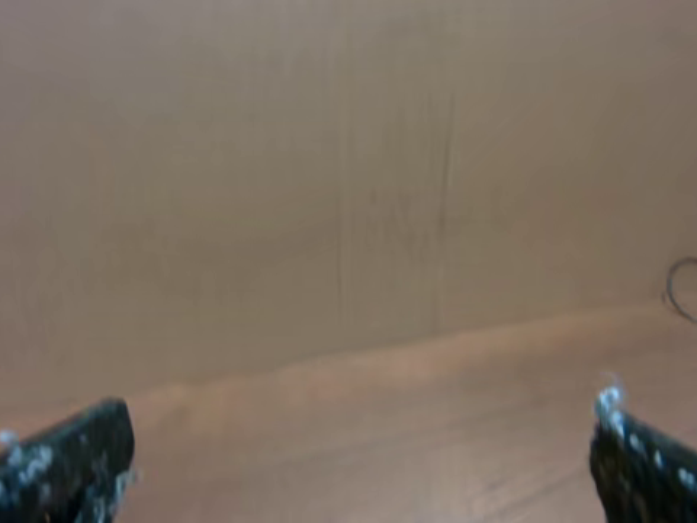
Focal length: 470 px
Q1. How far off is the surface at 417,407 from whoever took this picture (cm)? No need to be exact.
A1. About 60 cm.

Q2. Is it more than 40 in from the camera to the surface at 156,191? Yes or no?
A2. no

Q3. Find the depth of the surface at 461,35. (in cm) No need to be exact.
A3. 53 cm from the camera.

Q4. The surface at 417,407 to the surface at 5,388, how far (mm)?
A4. 525 mm

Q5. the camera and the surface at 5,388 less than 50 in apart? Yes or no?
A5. yes

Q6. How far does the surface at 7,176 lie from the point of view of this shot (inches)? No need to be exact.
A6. 20 in, roughly.

